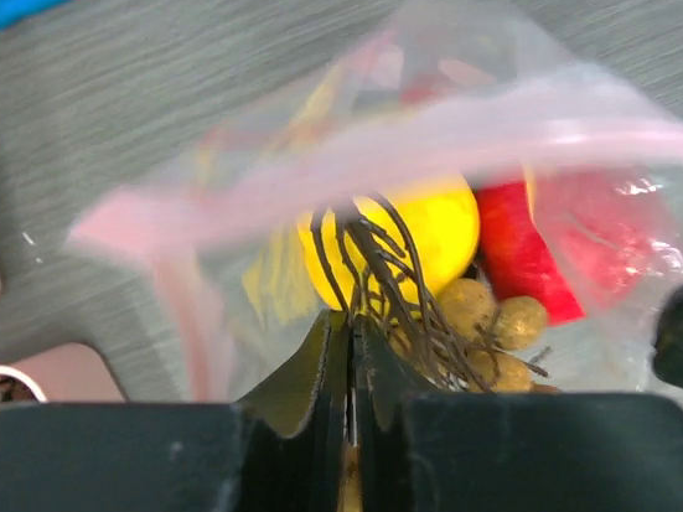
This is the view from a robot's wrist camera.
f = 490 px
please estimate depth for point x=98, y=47 About 353 millimetres
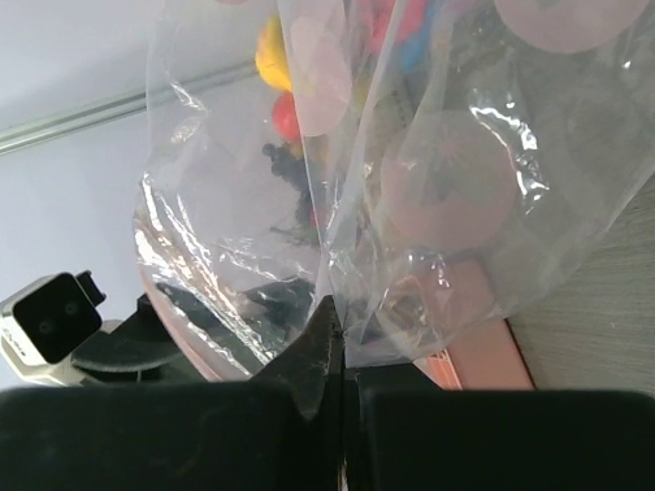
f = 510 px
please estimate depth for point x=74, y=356 About 279 millimetres
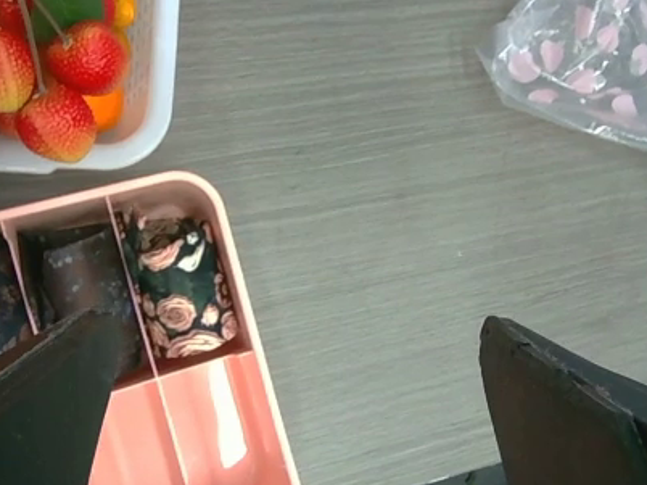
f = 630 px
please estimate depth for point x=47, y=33 About 299 millimetres
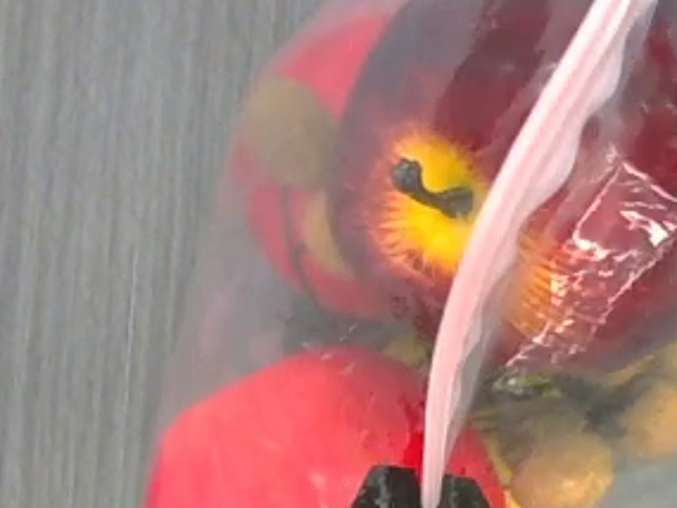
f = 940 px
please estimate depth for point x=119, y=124 About 420 millimetres
